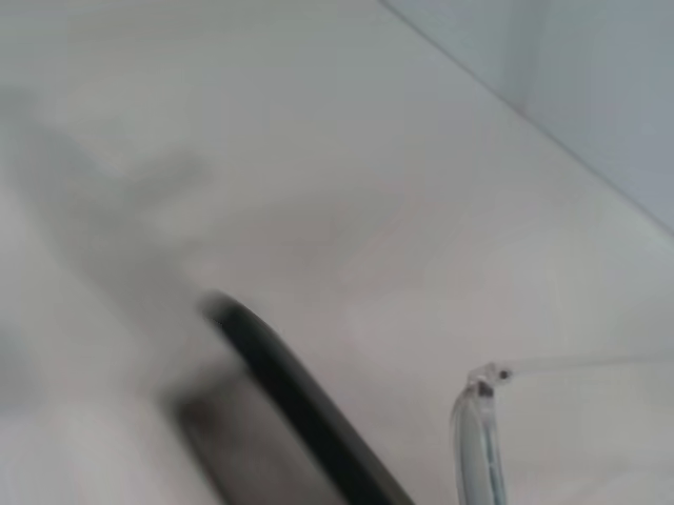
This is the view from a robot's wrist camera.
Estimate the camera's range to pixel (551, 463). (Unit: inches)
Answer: The depth is 15.5 in.
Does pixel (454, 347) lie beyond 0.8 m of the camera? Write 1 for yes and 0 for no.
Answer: 0
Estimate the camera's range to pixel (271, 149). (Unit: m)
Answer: Around 0.580 m.
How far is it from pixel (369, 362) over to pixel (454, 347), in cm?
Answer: Straight line: 6.2 cm.
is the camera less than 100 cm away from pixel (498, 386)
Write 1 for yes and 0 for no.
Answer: 1
